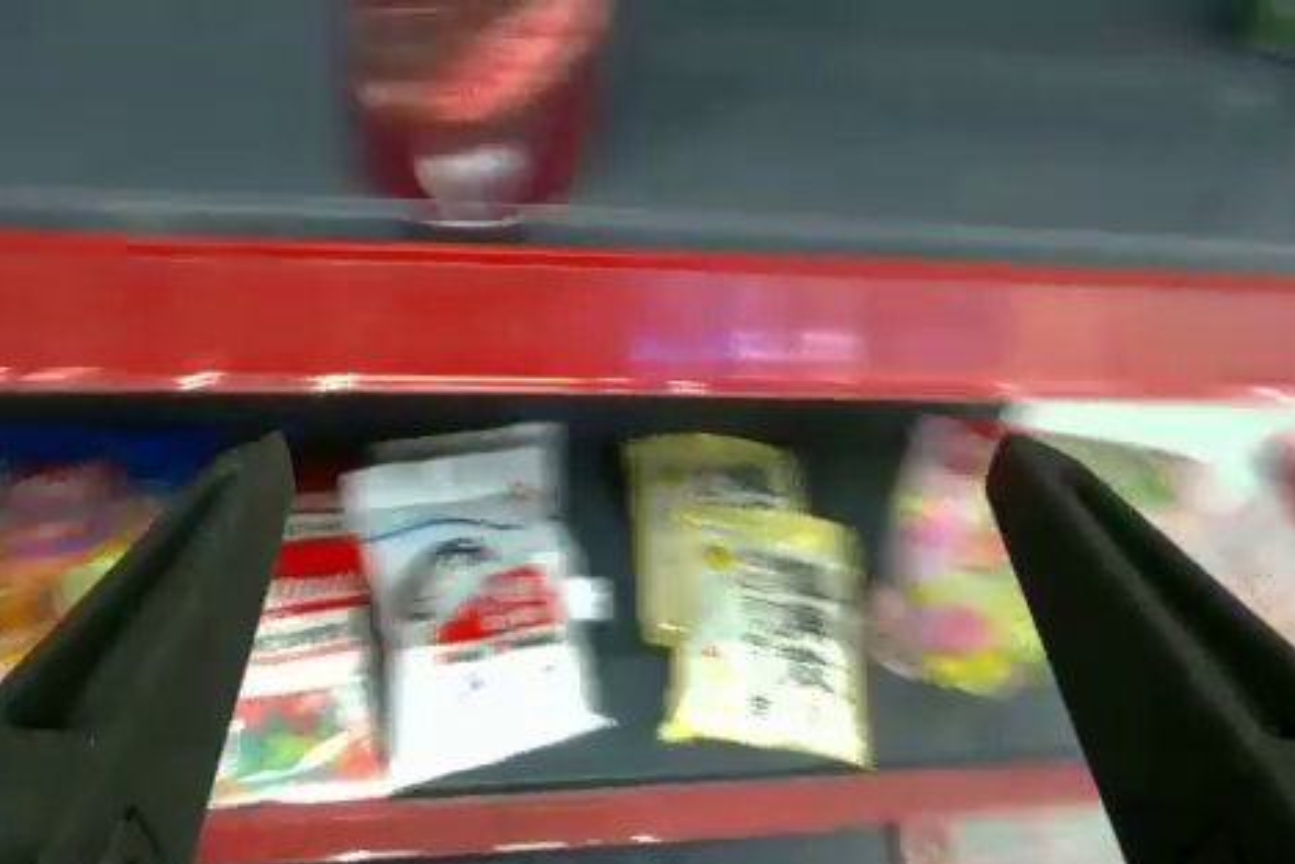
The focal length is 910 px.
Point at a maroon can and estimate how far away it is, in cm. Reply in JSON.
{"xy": [473, 67], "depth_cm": 20.8}
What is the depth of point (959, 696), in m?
0.65
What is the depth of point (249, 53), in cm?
29.4
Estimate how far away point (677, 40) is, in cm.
32.5
